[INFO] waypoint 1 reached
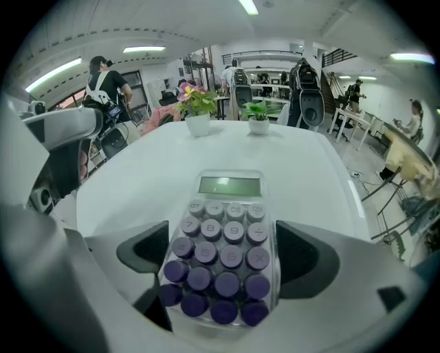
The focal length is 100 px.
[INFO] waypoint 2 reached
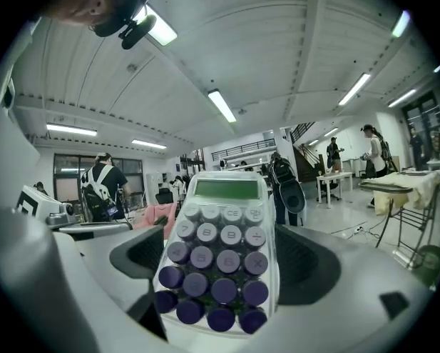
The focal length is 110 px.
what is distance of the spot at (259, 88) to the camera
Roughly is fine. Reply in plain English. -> Maybe 187 centimetres.
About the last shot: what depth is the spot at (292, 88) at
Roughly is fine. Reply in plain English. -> The spot at (292, 88) sits about 176 centimetres away.
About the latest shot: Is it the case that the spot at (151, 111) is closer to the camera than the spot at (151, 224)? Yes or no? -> No.
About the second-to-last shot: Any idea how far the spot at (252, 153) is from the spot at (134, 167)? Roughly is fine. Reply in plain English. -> The distance is about 31 centimetres.
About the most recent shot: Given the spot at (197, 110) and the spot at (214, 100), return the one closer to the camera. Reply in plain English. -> The spot at (214, 100) is in front.
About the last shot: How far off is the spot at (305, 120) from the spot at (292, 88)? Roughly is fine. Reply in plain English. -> That's roughly 175 centimetres.
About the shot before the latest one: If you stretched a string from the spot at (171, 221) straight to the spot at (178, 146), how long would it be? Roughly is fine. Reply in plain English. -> 23 centimetres or so.
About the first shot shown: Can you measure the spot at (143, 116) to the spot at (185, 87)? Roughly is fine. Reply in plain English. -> About 507 centimetres.
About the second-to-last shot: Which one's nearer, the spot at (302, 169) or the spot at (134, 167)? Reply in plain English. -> The spot at (302, 169) is the nearer one.
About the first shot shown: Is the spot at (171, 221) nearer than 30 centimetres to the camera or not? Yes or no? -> Yes.
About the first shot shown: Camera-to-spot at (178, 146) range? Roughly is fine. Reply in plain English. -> Maybe 29 centimetres.
